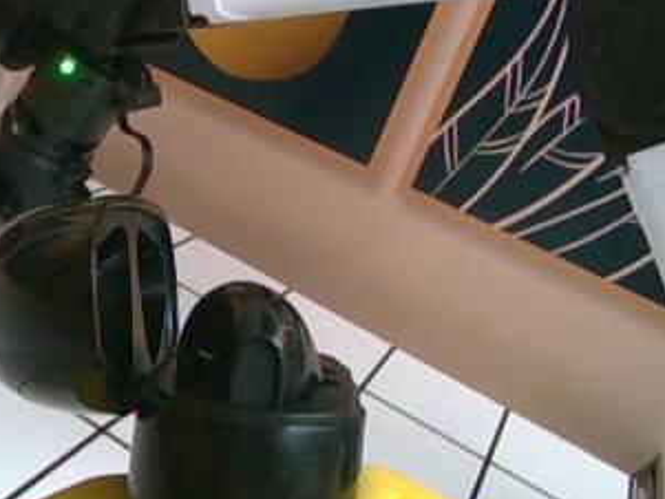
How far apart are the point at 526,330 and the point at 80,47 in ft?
1.55

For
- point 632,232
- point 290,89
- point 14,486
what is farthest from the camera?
point 290,89

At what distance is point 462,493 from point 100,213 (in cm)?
54.8

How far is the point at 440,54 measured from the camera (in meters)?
0.74

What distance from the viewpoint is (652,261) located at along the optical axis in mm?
732

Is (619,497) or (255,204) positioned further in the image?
(255,204)

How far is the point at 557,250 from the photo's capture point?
0.75 metres

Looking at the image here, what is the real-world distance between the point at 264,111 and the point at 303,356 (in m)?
0.74

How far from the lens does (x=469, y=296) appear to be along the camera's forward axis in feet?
2.57

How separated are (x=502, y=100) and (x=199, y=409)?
2.284ft

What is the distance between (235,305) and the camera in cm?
7.5

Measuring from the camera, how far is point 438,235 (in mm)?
779

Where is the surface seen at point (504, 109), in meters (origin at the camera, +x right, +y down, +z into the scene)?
(0.139, -0.116, 0.738)

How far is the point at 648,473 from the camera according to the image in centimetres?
75.8

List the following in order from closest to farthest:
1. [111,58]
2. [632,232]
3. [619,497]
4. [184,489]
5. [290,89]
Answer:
[184,489]
[111,58]
[619,497]
[632,232]
[290,89]

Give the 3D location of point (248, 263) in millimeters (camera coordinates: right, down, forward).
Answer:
(-82, 13, 840)

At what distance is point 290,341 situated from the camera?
76mm

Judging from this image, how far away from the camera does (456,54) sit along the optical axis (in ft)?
2.42

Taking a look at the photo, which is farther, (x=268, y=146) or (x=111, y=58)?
(x=268, y=146)

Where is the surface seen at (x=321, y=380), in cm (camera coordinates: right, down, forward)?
(-0.1, 1.2, 8.2)

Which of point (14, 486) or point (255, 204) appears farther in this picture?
point (255, 204)

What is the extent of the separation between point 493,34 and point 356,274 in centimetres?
24.1

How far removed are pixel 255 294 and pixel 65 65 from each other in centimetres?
41.8
